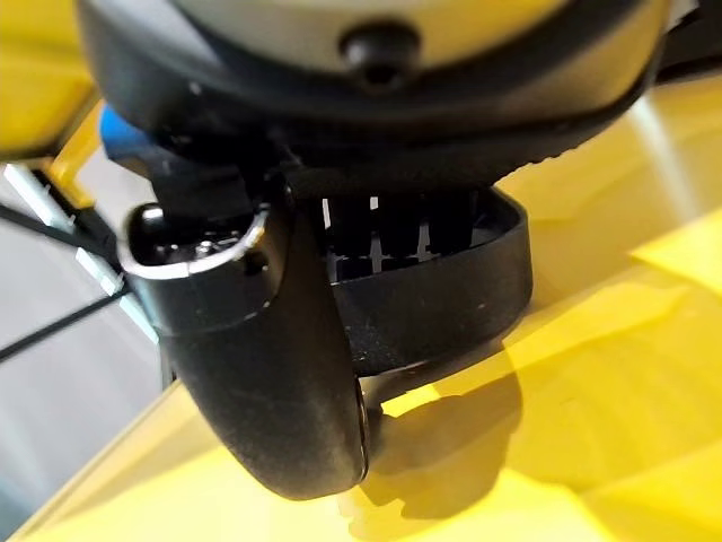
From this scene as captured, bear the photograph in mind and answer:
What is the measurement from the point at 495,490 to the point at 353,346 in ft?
0.15

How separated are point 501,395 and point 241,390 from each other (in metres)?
0.07

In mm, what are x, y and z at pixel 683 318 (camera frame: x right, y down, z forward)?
(78, 9, 82)

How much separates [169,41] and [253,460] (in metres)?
0.07

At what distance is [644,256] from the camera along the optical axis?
0.360 feet

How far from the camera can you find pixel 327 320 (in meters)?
0.06

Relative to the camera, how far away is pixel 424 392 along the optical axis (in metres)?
0.12

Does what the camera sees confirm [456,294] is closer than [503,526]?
No

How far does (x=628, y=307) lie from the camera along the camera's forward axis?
96 millimetres

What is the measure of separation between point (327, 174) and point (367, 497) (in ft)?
0.28

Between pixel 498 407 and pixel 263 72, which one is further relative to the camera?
pixel 498 407

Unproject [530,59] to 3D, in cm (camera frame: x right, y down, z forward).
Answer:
(2.2, -2.8, 4.4)

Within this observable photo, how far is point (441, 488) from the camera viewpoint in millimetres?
83

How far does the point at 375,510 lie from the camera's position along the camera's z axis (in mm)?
90

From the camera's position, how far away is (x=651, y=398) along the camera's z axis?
2.82 inches

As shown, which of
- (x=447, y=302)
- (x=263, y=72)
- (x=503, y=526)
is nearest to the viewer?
(x=263, y=72)

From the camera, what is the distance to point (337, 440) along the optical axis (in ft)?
0.23

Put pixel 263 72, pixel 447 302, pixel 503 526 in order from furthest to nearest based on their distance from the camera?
pixel 447 302
pixel 503 526
pixel 263 72

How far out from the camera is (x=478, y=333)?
101 millimetres

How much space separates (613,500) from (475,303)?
1.98 inches

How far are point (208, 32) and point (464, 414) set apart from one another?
10.2 centimetres

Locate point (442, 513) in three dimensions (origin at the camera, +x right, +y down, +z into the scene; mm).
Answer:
(18, 53, 78)
